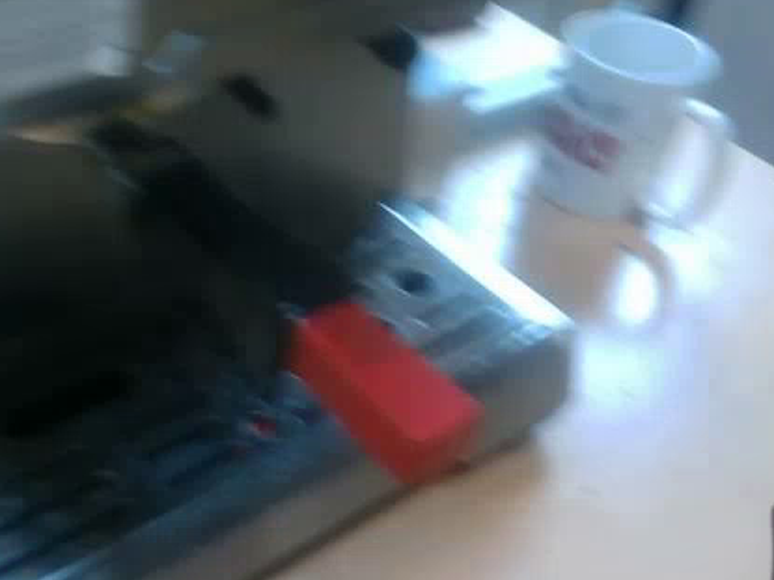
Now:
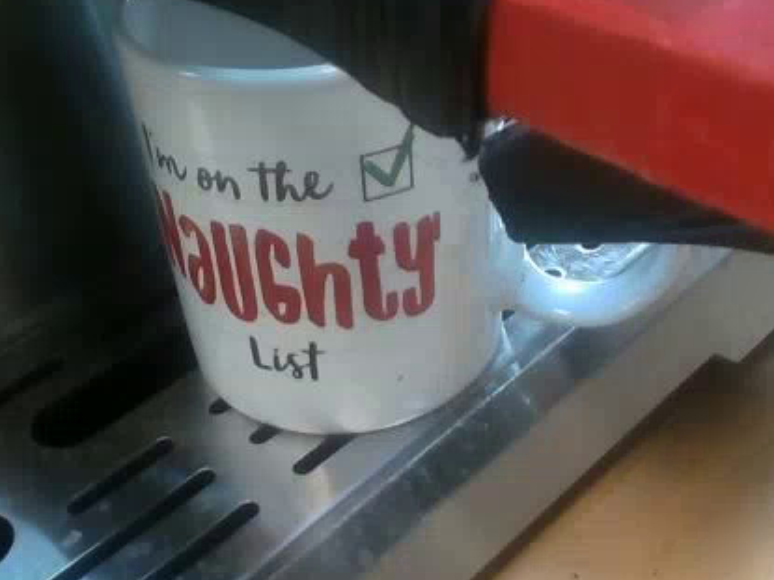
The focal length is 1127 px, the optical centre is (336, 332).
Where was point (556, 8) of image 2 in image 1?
[315, 342]
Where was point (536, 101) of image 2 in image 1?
[302, 374]
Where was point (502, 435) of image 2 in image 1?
[296, 486]
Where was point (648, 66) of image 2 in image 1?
[343, 383]
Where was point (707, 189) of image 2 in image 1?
[357, 439]
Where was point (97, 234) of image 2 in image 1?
[59, 288]
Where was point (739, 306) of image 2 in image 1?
[478, 425]
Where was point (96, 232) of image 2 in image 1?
[58, 286]
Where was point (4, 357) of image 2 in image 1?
out of view
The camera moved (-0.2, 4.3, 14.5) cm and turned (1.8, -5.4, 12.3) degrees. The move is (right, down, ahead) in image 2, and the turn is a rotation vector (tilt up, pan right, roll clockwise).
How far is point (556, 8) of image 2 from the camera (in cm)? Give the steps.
Same point in image 1: (315, 342)
Lens distortion: small
Corrected for the turn = (315, 342) rotated by (-1.8, 5.4, -12.3) degrees = (427, 370)
Disparity in y = 370 - 8 = 362 px
Pixels from centre = 370 - 332 = 38 px
Depth = (focal length * move down - pixels from centre * move ahead) / disparity = (1127 * 4.3 - 38 * 14.5) / 362 = (4846.1 - 551) / 362 = 4295.1 / 362 = 11.9 cm
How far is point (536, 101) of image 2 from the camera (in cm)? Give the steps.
Same point in image 1: (302, 374)
Lens distortion: small
Corrected for the turn = (302, 374) rotated by (-1.8, 5.4, -12.3) degrees = (421, 404)
Disparity in y = 404 - 101 = 303 px
Pixels from centre = 404 - 332 = 72 px
Depth = (focal length * move down - pixels from centre * move ahead) / disparity = (1127 * 4.3 - 72 * 14.5) / 303 = (4846.1 - 1044) / 303 = 3802.1 / 303 = 12.5 cm
